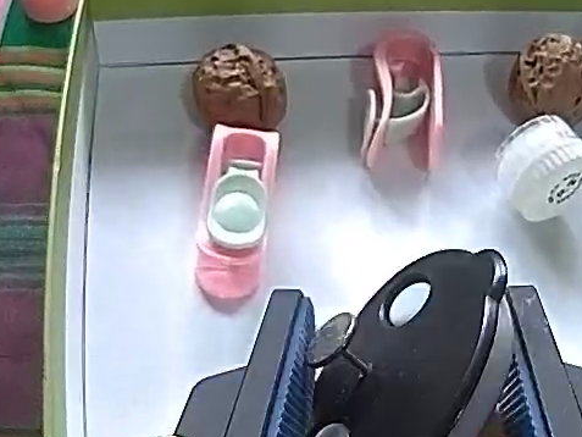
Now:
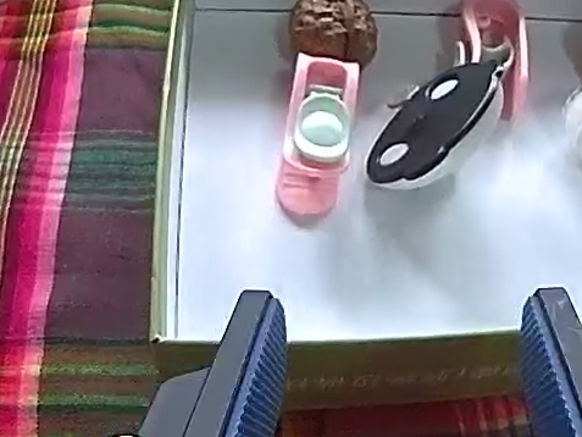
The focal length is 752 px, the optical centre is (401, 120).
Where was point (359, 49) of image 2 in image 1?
[272, 108]
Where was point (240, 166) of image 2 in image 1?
[146, 237]
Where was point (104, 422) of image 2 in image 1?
out of view
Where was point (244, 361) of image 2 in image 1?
on the gripper
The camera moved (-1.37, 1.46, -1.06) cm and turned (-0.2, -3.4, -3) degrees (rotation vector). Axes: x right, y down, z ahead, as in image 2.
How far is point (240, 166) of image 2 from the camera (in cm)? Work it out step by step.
Match in image 1: (146, 237)
Lens distortion: too large to triangulate
Depth: about 20.9 cm
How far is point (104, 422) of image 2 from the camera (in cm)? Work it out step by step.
Match in image 1: out of view, so can't triangulate
Depth: about 15.2 cm
